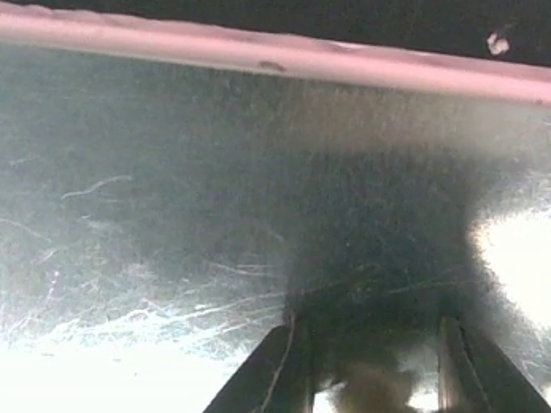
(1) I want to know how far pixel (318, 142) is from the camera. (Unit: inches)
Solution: 3.5 in
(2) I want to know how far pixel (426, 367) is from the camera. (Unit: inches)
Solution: 3.8 in
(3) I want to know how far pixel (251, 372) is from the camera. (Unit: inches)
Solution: 3.0 in
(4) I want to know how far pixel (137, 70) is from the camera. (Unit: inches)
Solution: 3.6 in
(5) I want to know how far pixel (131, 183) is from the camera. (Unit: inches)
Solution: 3.8 in
